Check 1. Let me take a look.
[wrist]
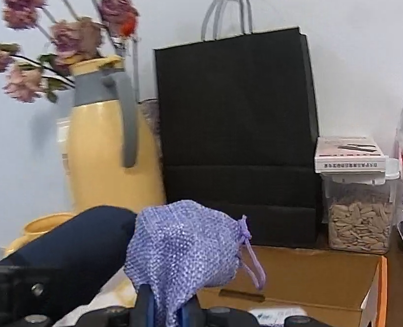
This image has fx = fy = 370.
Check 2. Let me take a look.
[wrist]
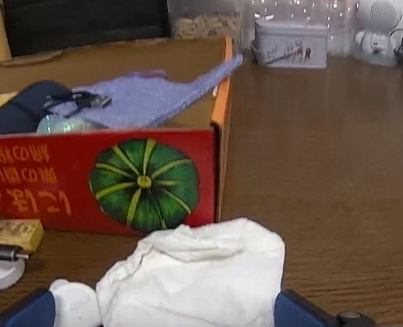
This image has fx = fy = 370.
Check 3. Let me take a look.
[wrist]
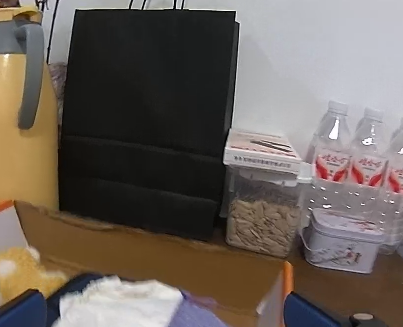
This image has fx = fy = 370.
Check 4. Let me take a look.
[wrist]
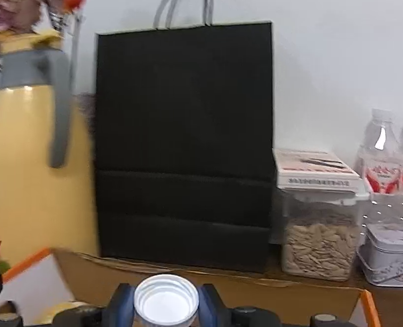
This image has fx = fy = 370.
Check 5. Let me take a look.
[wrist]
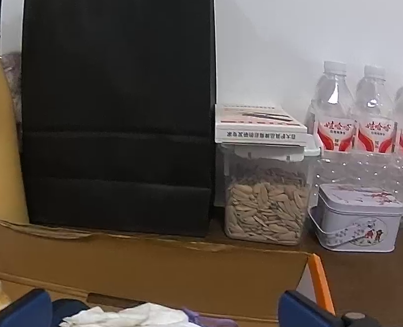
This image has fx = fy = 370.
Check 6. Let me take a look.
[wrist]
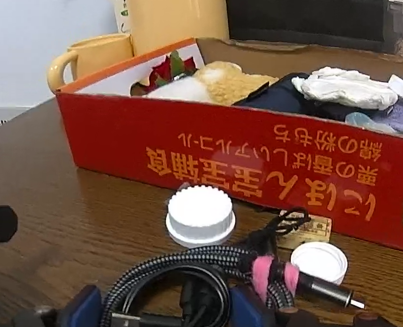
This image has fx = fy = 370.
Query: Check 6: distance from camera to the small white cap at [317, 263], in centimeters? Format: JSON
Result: {"value_cm": 17.5}
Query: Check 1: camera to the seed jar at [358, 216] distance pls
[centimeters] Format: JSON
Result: {"value_cm": 48.8}
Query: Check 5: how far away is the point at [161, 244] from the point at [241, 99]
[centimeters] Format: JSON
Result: {"value_cm": 30.5}
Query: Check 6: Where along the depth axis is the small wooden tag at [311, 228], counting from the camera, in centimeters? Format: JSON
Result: {"value_cm": 19.7}
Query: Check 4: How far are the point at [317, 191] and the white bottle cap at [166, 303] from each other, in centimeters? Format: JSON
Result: {"value_cm": 32.5}
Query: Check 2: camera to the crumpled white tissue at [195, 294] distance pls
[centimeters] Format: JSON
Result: {"value_cm": 12.9}
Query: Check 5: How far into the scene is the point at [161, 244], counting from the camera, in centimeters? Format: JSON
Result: {"value_cm": 28.7}
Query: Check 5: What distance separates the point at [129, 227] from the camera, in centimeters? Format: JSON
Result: {"value_cm": 46.4}
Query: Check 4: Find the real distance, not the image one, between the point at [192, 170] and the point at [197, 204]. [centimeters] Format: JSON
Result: {"value_cm": 4.5}
